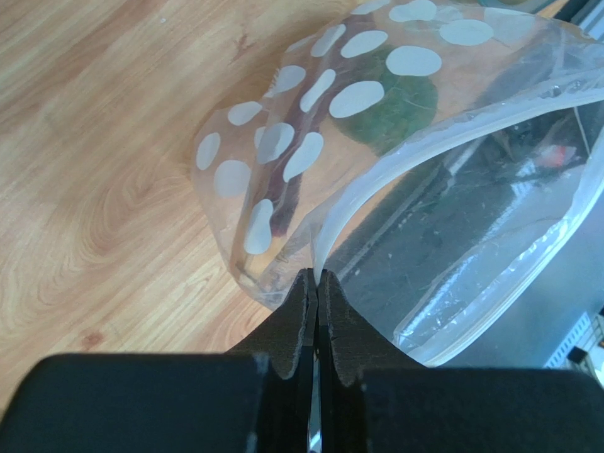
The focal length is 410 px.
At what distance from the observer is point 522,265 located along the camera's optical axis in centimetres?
17.2

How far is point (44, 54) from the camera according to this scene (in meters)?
0.272

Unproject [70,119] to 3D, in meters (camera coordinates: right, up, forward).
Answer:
(-0.159, 0.073, 0.288)

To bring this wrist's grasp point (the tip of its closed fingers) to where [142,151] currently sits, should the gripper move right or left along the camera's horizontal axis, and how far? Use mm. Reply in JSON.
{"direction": "left", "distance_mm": 126}

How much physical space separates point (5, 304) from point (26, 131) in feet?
0.408

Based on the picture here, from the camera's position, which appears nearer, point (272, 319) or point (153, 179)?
point (272, 319)

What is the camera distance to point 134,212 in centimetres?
32.3

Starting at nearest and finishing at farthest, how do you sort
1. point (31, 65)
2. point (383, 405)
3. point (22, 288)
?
point (383, 405), point (31, 65), point (22, 288)

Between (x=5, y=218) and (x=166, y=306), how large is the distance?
0.437 feet

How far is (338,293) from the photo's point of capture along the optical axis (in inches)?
4.65

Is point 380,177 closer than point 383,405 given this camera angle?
No

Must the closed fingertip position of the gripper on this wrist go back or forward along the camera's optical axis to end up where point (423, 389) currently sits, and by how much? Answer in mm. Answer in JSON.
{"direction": "back", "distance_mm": 118}

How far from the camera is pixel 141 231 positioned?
32.9cm

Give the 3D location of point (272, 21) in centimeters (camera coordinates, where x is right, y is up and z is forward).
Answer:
(-2.3, 16.6, 33.3)

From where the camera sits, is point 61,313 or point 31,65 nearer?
point 31,65

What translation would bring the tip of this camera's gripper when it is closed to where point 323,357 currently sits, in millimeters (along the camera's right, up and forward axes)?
(-2, -4, -74)

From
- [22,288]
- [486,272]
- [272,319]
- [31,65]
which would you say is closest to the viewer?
[272,319]

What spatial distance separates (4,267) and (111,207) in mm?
80

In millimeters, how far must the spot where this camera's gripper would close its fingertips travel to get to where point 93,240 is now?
233

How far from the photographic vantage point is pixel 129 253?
0.329 meters

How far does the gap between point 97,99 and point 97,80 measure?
1.3 cm

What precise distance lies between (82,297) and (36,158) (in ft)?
0.357

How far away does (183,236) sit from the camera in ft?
1.132

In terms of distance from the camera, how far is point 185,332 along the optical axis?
0.369m

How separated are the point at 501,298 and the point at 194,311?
0.271 metres

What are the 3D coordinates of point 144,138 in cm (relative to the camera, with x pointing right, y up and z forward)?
(-11.8, 6.6, 31.2)

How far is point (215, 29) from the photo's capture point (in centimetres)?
31.5
